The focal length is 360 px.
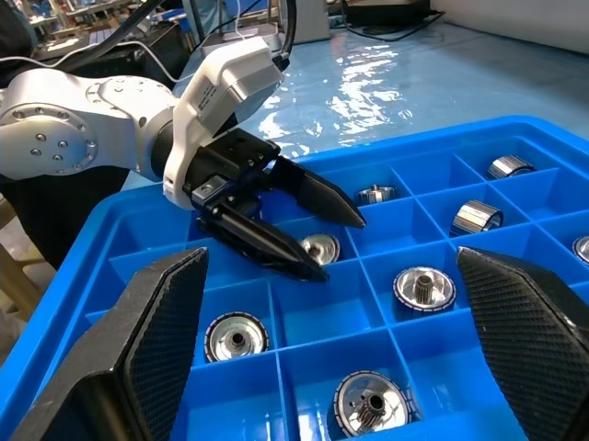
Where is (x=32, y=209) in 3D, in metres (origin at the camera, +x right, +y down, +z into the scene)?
(-0.560, -0.026, 0.774)

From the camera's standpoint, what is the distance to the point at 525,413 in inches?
2.83

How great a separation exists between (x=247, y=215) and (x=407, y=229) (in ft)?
0.380

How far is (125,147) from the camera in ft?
0.790

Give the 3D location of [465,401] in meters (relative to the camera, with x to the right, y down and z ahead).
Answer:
(0.080, 0.084, 0.166)

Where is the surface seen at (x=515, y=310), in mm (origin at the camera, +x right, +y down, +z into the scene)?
(48, 19, 76)

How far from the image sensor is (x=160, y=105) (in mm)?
237

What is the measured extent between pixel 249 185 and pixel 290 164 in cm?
3.5

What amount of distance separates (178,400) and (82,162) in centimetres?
21.4

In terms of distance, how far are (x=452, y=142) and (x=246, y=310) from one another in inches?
7.89

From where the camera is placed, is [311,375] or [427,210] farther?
[427,210]

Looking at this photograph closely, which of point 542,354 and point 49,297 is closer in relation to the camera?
point 542,354

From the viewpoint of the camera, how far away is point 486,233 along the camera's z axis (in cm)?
21.4

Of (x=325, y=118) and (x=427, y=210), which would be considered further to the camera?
(x=325, y=118)

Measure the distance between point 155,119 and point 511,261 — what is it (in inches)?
8.51

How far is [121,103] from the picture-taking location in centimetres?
23.3

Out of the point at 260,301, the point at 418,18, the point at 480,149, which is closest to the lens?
the point at 260,301

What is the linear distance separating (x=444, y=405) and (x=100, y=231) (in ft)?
0.761

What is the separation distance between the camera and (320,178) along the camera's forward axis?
242mm

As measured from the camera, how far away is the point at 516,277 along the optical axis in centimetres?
7.7

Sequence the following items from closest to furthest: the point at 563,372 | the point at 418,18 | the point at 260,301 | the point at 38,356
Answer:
1. the point at 563,372
2. the point at 38,356
3. the point at 260,301
4. the point at 418,18

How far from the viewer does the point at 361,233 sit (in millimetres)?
253

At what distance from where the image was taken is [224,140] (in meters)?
0.225
